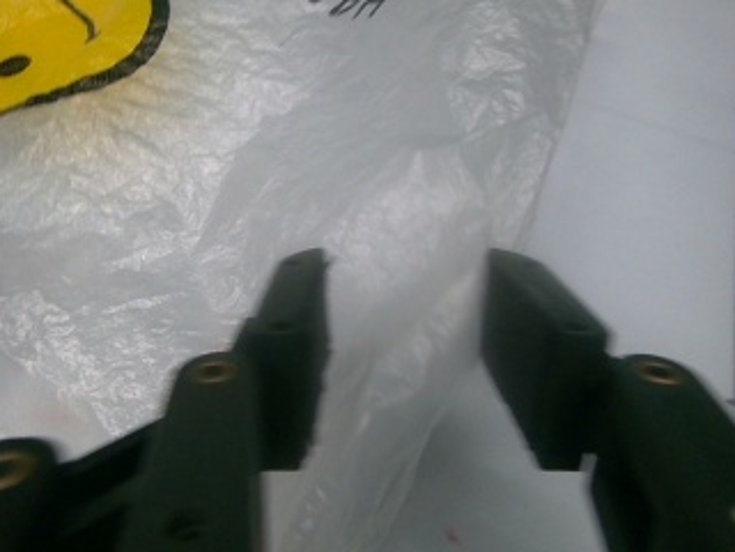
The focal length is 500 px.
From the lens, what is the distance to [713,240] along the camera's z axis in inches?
6.50

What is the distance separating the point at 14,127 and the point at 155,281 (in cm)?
7.9

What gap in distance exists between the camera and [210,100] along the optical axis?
173mm

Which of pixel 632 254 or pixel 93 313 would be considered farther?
pixel 632 254

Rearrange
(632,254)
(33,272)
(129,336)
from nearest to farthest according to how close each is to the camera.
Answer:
(129,336), (33,272), (632,254)

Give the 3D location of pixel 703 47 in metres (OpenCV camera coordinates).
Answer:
(0.148, -0.101, 0.218)

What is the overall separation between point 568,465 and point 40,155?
17.0cm

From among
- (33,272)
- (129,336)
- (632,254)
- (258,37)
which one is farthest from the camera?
(258,37)

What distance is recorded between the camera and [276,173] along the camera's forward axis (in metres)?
0.159

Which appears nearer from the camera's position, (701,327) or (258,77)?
(701,327)

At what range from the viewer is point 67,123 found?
0.165 m

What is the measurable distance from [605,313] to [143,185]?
145mm

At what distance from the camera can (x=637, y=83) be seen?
0.202 m

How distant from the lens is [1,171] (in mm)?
153

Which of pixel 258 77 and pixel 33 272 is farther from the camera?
pixel 258 77

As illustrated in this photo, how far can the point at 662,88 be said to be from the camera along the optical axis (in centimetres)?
20.2

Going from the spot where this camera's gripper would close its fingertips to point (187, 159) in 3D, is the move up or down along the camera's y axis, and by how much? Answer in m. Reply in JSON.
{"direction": "up", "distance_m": 0.044}

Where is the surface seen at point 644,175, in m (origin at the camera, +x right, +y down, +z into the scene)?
(0.099, -0.036, 0.177)

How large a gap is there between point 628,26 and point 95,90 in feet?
0.727

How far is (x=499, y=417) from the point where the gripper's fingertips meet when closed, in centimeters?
3.9

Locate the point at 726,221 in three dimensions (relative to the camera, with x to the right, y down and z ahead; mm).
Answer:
(123, -18, 169)

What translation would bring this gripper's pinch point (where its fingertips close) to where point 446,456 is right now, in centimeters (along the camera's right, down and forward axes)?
(1.0, 3.6, 0.5)

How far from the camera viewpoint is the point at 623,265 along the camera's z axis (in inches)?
6.16

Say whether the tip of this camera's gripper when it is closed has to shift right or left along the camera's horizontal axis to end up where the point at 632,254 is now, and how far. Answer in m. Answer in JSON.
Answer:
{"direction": "right", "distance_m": 0.076}

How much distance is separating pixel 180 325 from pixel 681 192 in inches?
6.70

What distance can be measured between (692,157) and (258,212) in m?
0.159

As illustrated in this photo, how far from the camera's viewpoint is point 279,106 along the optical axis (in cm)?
17.2
